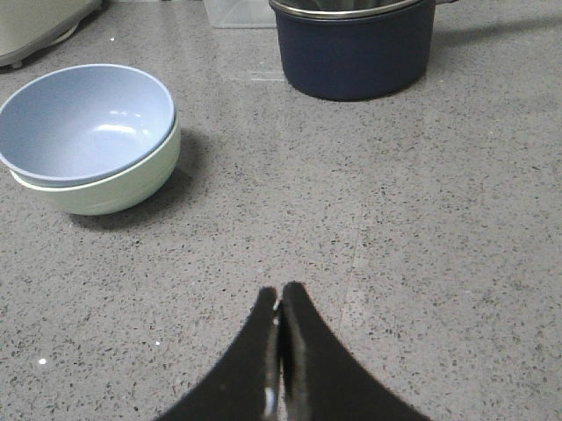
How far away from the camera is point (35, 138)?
36.2cm

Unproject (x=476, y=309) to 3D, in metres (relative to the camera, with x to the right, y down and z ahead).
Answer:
(0.118, 0.065, 0.261)

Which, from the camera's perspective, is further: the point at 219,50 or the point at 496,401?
the point at 219,50

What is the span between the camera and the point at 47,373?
267 millimetres

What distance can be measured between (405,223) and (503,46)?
0.29 meters

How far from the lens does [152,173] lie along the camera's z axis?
12.89 inches

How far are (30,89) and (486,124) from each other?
1.272 feet

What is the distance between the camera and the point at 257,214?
340 mm

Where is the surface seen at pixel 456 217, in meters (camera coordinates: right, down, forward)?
(0.128, 0.012, 0.313)

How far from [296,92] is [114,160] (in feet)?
0.65

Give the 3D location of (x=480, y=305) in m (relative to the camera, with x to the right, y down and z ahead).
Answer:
(0.122, 0.063, 0.262)

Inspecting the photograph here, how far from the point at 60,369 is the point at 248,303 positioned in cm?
12.1

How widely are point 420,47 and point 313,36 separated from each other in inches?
4.15

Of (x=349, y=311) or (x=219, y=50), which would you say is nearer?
(x=349, y=311)

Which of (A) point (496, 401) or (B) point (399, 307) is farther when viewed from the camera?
(B) point (399, 307)

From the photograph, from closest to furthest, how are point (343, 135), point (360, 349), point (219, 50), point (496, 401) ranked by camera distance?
point (496, 401)
point (360, 349)
point (343, 135)
point (219, 50)

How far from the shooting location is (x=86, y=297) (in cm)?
30.4

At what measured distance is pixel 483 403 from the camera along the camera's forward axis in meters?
0.22

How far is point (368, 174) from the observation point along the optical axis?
14.07 inches

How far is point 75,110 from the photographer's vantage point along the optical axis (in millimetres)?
385

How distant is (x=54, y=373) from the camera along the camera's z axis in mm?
266

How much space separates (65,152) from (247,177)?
15.9cm

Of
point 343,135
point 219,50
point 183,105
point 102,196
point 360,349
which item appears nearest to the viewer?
point 360,349
